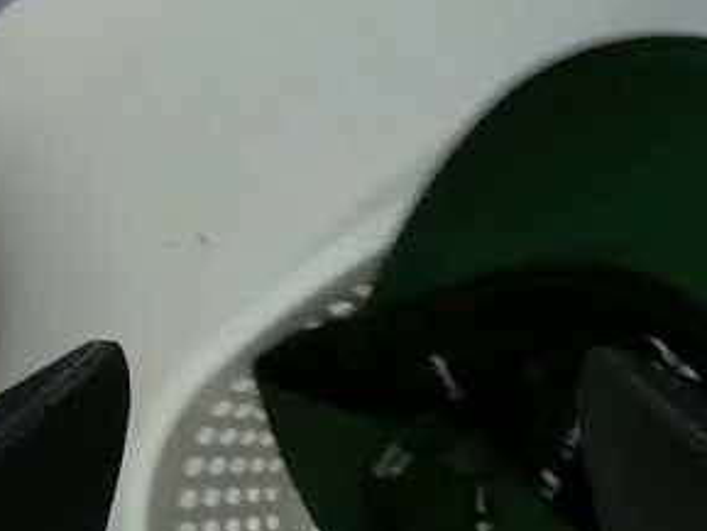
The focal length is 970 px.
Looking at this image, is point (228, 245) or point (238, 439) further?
point (228, 245)

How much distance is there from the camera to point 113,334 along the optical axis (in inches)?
17.70

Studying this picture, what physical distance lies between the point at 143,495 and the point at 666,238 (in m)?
0.193

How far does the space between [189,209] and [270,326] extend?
139 mm

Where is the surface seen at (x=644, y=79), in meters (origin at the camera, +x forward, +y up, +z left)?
(0.243, 0.047, -0.074)

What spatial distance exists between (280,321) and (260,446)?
0.070m

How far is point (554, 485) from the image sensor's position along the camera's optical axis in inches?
13.60

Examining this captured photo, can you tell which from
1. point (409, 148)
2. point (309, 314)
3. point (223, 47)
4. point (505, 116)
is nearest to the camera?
point (505, 116)

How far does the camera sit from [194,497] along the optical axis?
1.145 ft

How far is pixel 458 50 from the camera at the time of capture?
1.296ft

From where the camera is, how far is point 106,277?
1.491 feet

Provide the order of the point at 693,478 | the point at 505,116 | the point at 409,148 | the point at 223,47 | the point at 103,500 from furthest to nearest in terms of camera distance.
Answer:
the point at 223,47
the point at 409,148
the point at 505,116
the point at 103,500
the point at 693,478

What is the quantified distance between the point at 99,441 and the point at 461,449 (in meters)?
0.214

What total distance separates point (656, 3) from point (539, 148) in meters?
0.145

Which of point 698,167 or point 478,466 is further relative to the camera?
point 478,466

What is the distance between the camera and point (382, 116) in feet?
1.332

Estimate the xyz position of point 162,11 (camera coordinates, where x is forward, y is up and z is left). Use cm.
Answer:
(45.6, 12.2, 9.1)

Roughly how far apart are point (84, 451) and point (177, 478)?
21.9 cm

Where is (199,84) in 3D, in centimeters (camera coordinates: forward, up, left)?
(44.4, 8.4, 7.1)

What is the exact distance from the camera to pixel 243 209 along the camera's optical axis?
0.429 metres

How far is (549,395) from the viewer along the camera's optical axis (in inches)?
13.45

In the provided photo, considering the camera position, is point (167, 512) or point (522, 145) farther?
point (167, 512)

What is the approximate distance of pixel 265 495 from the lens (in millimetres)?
385
